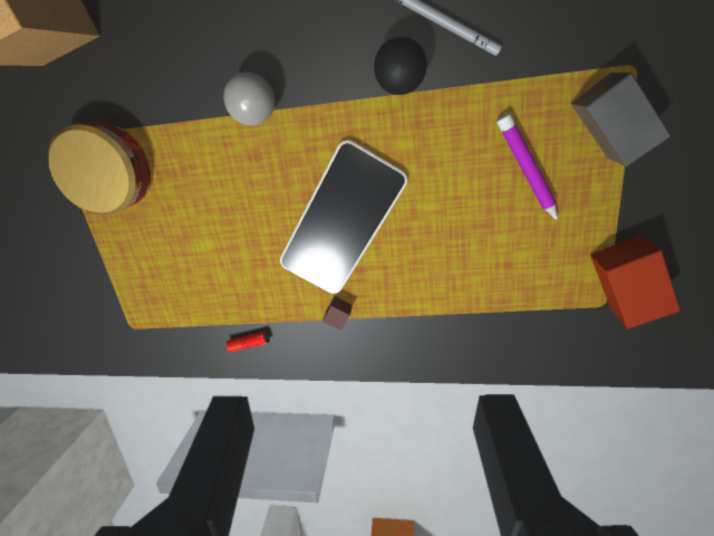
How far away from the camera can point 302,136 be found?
394 mm

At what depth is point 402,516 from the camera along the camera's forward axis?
79.51 inches

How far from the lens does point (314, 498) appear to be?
1.476 meters

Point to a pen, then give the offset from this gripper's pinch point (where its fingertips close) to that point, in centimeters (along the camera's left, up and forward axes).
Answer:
(452, 25), offset (-7.4, 23.8, 20.0)

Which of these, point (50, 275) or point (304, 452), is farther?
point (304, 452)

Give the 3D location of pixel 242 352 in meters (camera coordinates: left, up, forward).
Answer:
(0.137, -0.101, 0.509)

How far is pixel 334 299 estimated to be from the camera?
17.87 inches

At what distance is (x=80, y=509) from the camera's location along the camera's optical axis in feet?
5.916

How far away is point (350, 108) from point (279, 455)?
5.050ft

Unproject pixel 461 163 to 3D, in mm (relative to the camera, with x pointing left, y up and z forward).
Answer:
(-95, 95, 388)

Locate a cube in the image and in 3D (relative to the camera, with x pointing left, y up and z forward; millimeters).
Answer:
(337, 313), at (20, -47, 444)

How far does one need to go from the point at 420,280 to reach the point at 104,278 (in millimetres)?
358

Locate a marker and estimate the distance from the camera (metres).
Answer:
(527, 163), 0.369 metres

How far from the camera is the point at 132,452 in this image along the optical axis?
204.7 centimetres

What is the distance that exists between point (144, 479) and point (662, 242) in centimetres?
244.1

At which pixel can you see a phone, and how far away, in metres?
(343, 216), 0.413 metres

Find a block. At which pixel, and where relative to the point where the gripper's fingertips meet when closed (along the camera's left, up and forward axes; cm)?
[620,117], offset (-19.9, 16.0, 18.7)

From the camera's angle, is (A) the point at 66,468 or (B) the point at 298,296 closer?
(B) the point at 298,296

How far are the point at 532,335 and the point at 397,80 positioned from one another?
296 mm

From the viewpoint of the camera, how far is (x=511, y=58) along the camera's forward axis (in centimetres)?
34.9

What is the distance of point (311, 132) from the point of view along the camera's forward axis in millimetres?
391

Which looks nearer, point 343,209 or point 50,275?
point 343,209

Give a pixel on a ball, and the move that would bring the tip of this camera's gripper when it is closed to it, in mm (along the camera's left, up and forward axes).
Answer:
(399, 65), offset (-31, 199, 185)
